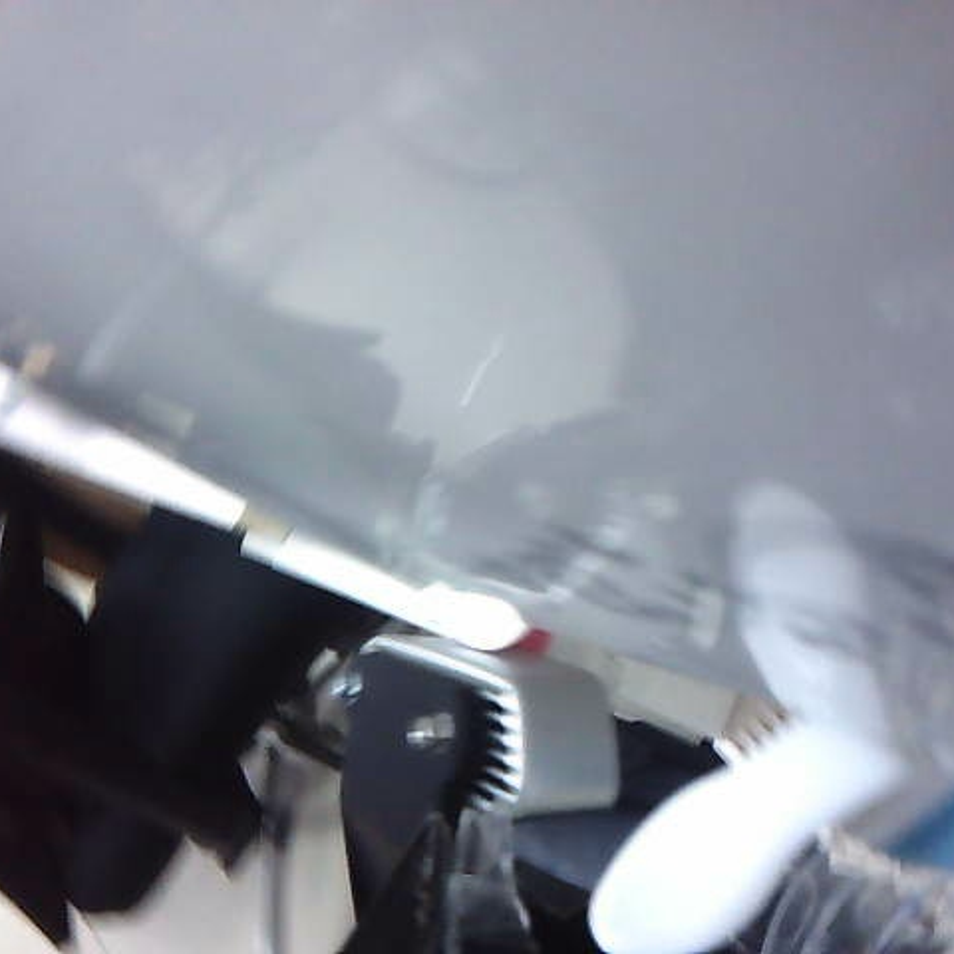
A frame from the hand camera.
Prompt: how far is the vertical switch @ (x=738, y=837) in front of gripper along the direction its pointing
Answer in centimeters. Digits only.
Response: 1.9

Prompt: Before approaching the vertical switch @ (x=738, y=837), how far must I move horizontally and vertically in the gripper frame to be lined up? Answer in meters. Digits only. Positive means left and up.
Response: -0.037, -0.026

